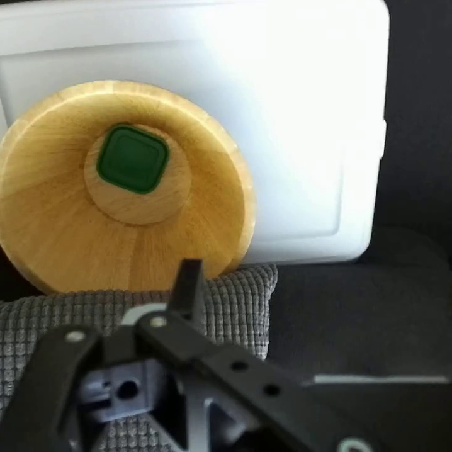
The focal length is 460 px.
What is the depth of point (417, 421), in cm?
8.5
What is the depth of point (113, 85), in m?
0.513
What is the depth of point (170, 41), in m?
0.613
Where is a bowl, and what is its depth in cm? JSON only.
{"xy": [46, 194], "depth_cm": 60.8}
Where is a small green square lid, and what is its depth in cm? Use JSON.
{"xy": [134, 158], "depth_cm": 66.0}
